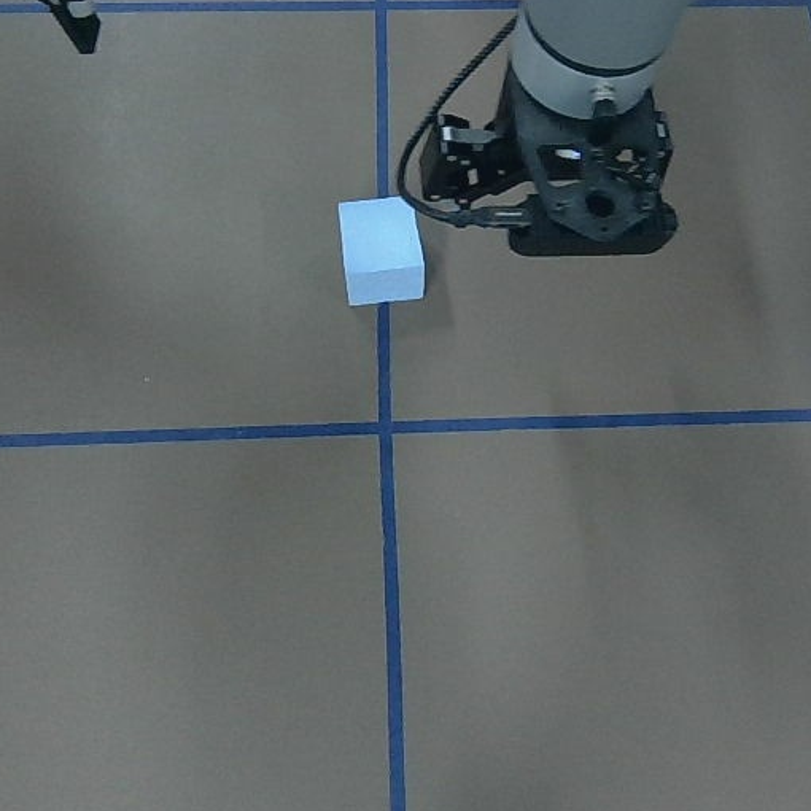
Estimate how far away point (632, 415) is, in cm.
84.9
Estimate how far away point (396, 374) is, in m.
0.850
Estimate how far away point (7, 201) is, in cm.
89.4
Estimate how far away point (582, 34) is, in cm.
50.0
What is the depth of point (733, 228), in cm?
92.1
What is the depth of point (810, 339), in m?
0.883
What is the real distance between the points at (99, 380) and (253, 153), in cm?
22.8
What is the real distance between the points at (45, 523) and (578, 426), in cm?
39.7
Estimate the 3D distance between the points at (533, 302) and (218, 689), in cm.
36.9
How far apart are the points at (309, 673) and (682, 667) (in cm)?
26.2
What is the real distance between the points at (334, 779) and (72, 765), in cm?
17.5
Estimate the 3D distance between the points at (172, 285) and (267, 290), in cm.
7.6
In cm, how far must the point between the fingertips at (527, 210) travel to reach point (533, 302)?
16.0
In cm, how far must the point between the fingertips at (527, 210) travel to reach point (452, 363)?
17.0
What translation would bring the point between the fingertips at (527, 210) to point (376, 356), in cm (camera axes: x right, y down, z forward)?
-11.1, 10.5, 12.1
